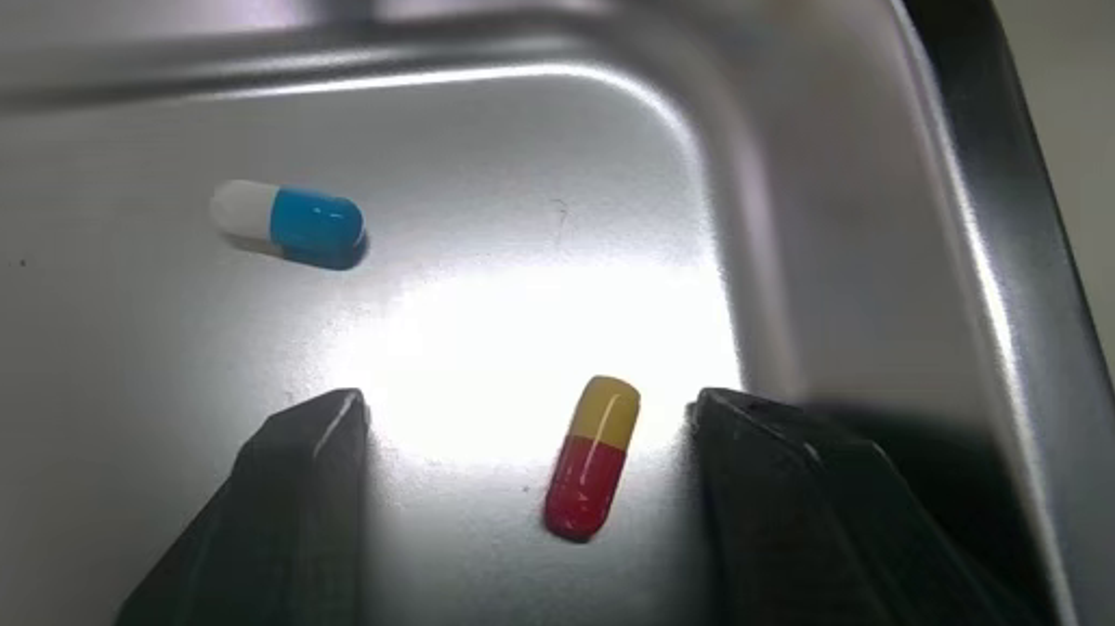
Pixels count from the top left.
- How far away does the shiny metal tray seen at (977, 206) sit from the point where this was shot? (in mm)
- It's 87 mm away.
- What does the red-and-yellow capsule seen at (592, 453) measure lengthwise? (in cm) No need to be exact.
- Best guess, 2 cm.
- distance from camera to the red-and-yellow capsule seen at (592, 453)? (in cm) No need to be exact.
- Somewhere near 10 cm.
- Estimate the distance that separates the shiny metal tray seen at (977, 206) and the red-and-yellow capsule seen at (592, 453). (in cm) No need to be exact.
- It comes to 5 cm.
